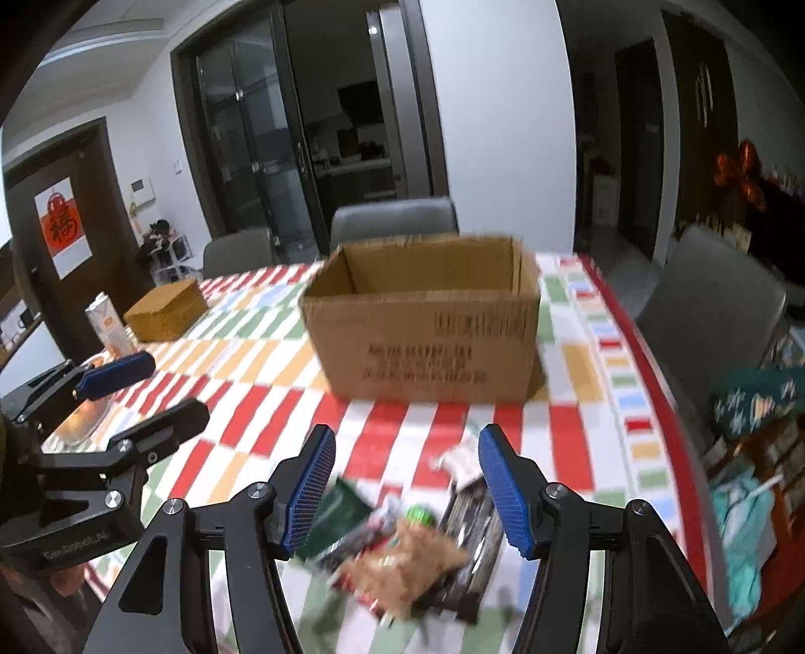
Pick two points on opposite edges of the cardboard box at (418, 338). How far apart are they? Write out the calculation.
Real size ≈ 20.2 cm
Opposite edges: (417, 400), (421, 237)
Size in pixels = √((421 - 417)² + (400 - 237)²) = 163 px
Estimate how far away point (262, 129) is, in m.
1.306
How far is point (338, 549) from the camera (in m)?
0.221
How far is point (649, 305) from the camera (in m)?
0.664
